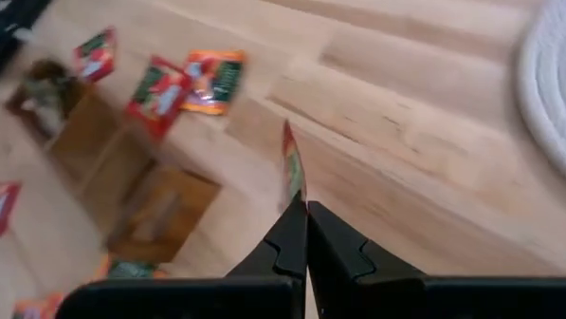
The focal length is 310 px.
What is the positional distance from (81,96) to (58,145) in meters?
0.052

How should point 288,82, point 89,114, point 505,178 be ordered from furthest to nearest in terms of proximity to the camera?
point 89,114 > point 288,82 > point 505,178

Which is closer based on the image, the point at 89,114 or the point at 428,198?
the point at 428,198

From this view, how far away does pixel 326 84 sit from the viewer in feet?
0.819

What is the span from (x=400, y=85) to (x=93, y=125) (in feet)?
0.922

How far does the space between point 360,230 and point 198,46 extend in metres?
0.249

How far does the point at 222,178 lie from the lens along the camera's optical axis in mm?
259

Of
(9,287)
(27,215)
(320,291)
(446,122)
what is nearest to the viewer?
(320,291)

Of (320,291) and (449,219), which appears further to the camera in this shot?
(449,219)

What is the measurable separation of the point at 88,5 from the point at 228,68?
0.320 metres

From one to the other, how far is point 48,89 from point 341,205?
11.67 inches

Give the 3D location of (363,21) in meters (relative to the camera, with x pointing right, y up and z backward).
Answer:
(0.067, 0.115, -0.255)

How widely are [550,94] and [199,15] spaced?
0.321m

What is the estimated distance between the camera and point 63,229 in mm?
314

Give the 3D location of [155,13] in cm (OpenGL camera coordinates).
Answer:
(-15.7, 17.9, -37.6)

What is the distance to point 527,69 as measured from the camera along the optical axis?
0.189 m

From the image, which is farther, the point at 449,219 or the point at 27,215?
the point at 27,215

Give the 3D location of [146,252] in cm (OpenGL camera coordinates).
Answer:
(-10.0, -6.8, -22.3)

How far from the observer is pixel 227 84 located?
0.285m

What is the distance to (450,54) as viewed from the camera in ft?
0.715

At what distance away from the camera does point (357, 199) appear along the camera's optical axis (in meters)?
0.210

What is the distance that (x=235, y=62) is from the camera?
11.42 inches

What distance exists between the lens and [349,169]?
0.219m
